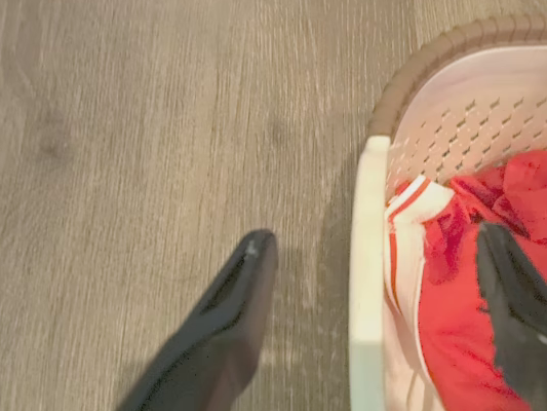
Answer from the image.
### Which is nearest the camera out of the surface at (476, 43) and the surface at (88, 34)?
the surface at (476, 43)

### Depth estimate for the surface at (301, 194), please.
12.9 in

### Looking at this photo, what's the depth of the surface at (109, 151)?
13.5 in

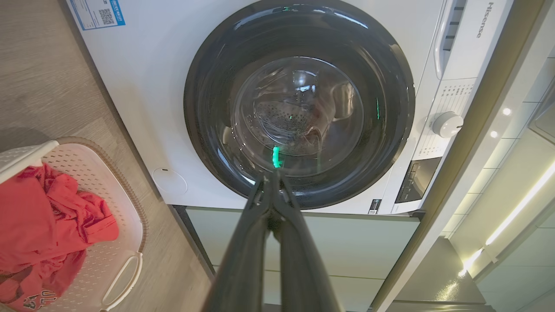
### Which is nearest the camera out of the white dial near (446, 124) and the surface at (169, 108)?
the white dial near (446, 124)

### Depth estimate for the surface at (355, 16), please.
12.5 in

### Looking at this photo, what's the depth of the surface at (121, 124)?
22.1 in

